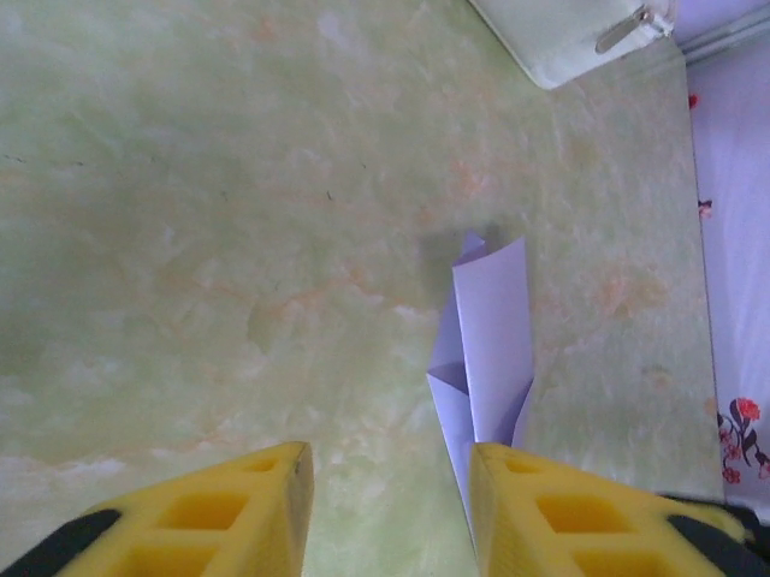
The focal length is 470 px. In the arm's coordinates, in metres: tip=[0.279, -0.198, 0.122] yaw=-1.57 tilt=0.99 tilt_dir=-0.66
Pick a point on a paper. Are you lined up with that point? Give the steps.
Paper: pixel (483, 366)
Spot straight below the gripper: (190, 412)
Error right in the picture ~ 0.163 m
Error up in the picture ~ 0.024 m
Picture right, in the arm's axes = (cos(yaw), sin(yaw)) = (cos(-1.57), sin(-1.57)) = (0.001, -1.000)
Picture up, in the arm's axes = (-sin(yaw), cos(yaw)) = (1.000, 0.001)
Move = error right * picture right + error up * picture up = 0.163 * (0.001, -1.000) + 0.024 * (1.000, 0.001) = (0.024, -0.163) m
Target = tip + move = (0.279, -0.198) + (0.024, -0.163) = (0.303, -0.361) m
Distance to move = sqrt(0.024**2 + (-0.163)**2) = 0.165 m
Lined up (within 0.02 m)? 0.165 >= 0.02, so no
